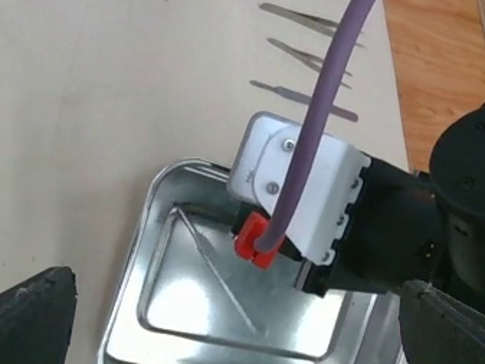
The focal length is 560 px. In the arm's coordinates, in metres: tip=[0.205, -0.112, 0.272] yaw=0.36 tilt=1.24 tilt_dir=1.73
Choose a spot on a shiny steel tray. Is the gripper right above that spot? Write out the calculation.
Shiny steel tray: pixel (210, 330)
Going straight down, the gripper lands at: (39, 352)
Offset right in the image ≈ 0.124 m
Offset up in the image ≈ 0.025 m
Image right, in the arm's axes = (cos(yaw), sin(yaw)) = (cos(0.36), sin(0.36)) = (0.936, 0.352)
Image up, in the arm's axes = (-sin(yaw), cos(yaw)) = (-0.352, 0.936)
Move = offset right × image right + offset up × image up = 0.124 × (0.936, 0.352) + 0.025 × (-0.352, 0.936) = (0.107, 0.067) m
Goal = tip + move = (0.205, -0.112) + (0.107, 0.067) = (0.312, -0.045) m
Length of the move = √(0.107² + 0.067²) = 0.126 m
Lined up (within 0.02 m)? 0.126 ≥ 0.02, so no
